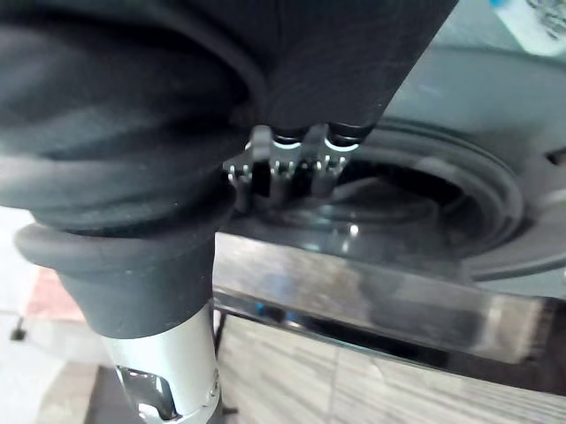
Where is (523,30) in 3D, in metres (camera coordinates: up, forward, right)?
(0.057, 0.076, 0.073)

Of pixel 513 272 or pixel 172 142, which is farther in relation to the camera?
pixel 513 272

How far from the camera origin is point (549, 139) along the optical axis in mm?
102

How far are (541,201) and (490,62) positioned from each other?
0.069 m

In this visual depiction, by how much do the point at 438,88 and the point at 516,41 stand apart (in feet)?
0.105

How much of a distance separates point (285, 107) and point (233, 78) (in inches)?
1.04

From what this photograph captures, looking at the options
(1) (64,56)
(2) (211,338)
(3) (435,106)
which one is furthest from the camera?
(3) (435,106)

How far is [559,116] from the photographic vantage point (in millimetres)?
92

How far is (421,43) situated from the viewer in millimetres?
62

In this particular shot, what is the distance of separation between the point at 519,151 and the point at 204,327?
0.147 meters

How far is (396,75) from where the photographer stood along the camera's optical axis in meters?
0.074

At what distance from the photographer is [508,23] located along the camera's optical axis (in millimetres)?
78

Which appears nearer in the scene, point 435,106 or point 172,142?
point 172,142

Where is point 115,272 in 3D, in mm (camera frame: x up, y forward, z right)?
(-11, 61, -36)

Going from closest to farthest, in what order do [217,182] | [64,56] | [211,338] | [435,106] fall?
[64,56] < [217,182] < [211,338] < [435,106]

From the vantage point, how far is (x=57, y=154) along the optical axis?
0.145 ft

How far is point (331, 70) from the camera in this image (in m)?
0.065

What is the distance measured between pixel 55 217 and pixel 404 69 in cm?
9.0

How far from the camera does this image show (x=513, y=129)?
111 mm

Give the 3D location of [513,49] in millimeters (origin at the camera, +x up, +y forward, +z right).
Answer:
(60, 90, 82)

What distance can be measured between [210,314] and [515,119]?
0.458 feet

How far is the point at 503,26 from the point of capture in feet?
0.266

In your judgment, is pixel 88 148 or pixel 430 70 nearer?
pixel 88 148
